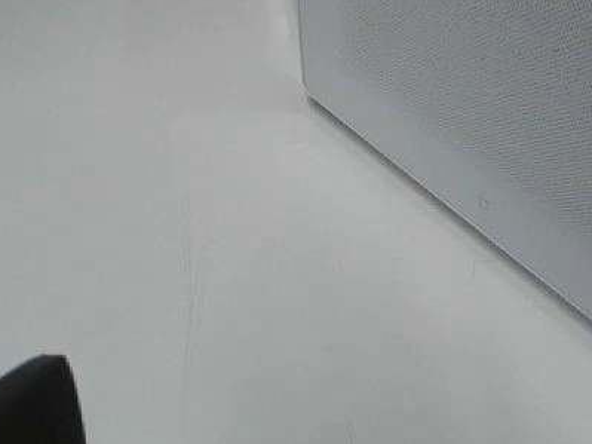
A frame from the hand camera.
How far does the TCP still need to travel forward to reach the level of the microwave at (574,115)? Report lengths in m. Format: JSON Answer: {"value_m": 0.235}
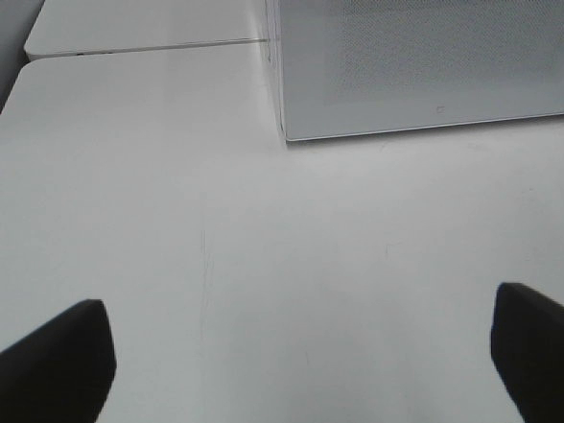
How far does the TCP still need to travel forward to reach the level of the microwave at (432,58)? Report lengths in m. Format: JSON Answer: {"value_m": 0.369}
